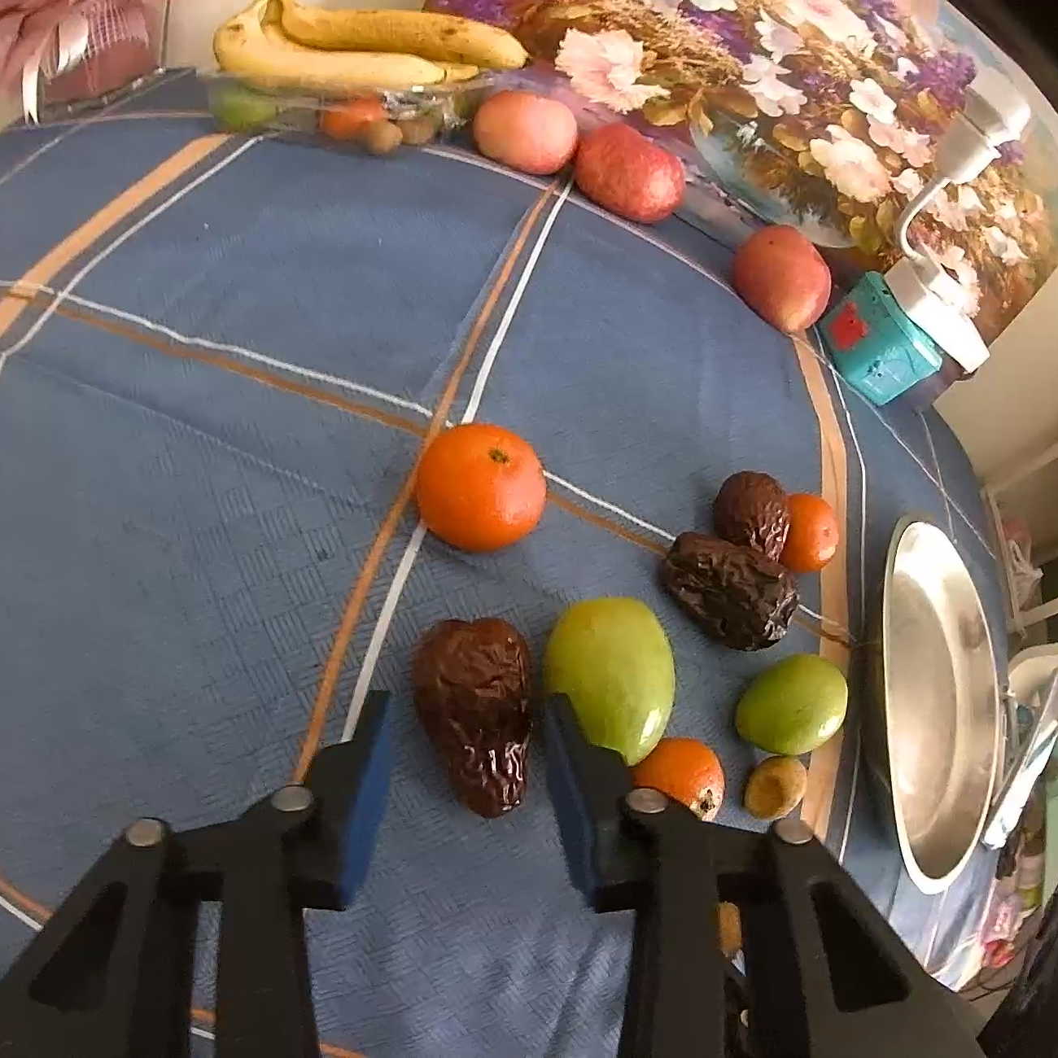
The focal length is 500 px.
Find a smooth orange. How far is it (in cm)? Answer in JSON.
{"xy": [479, 490], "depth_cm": 13.5}
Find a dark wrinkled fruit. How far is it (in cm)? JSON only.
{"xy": [470, 670], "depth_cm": 12.0}
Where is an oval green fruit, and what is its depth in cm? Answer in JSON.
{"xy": [606, 652], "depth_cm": 12.6}
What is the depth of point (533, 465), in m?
0.142
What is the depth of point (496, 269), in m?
0.205
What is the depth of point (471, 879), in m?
0.126
